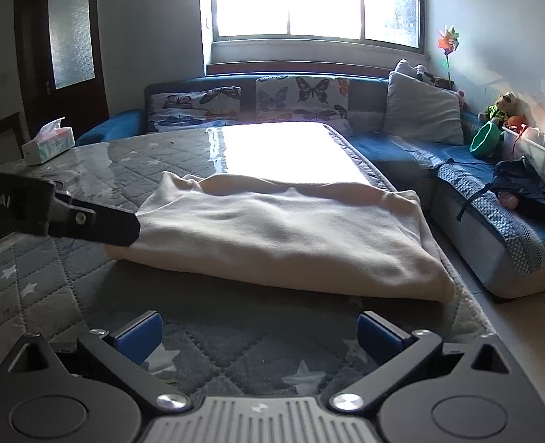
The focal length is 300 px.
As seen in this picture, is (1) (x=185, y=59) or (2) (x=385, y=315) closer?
(2) (x=385, y=315)

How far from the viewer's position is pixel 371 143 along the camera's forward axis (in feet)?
5.680

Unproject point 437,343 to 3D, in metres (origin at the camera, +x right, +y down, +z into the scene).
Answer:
(0.053, 0.038, 0.080)

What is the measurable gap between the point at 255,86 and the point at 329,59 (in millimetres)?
1074

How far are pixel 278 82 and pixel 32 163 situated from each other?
1.618 m

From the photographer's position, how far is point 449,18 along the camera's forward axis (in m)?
1.942

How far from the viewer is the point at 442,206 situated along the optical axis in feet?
4.708

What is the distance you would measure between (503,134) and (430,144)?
523 millimetres

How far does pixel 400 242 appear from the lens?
228 mm

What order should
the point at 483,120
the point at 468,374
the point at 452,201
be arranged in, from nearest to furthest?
the point at 468,374, the point at 452,201, the point at 483,120

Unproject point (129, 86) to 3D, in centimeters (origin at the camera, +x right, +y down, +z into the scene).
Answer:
(-106.6, -104.5, 193.8)

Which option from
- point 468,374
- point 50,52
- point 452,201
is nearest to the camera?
point 468,374

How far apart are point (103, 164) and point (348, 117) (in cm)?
179.5

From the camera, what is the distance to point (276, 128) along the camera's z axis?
642mm

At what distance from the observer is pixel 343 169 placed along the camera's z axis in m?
0.432

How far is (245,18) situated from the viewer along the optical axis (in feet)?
7.886

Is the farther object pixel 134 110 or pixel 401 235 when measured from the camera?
pixel 134 110

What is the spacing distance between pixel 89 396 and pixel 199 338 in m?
0.140

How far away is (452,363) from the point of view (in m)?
0.068

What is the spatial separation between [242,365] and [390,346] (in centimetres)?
10.0

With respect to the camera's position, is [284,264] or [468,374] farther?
[284,264]

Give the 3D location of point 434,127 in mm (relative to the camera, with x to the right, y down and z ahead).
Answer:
(1143, -678, 1828)

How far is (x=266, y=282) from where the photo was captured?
214 millimetres
